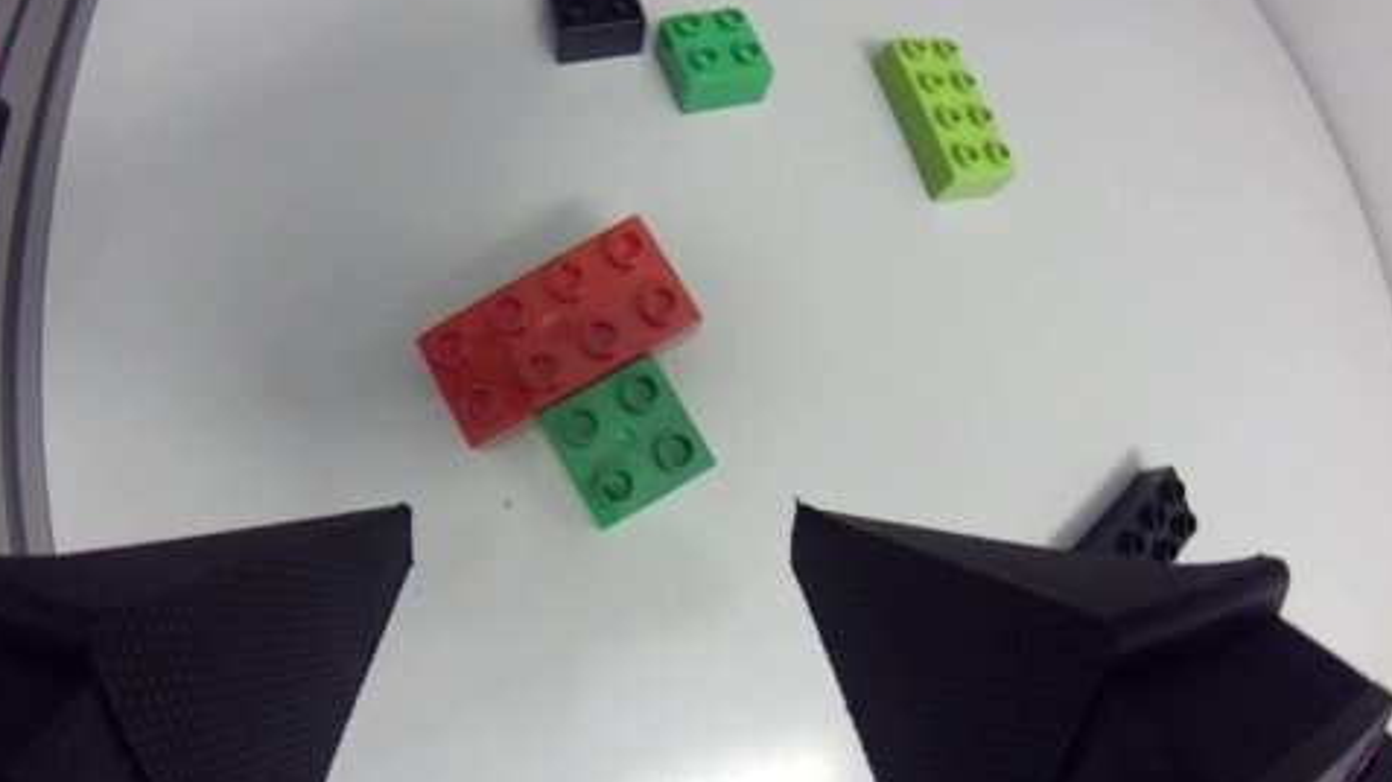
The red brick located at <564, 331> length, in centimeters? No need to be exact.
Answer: 6 cm.
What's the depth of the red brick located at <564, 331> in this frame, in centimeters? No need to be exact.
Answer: 16 cm.
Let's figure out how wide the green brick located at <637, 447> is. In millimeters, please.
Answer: 32 mm.
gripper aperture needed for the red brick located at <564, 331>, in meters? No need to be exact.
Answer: 0.03 m.
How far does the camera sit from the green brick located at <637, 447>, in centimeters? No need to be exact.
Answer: 15 cm.
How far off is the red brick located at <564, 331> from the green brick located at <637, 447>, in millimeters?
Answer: 33 mm.
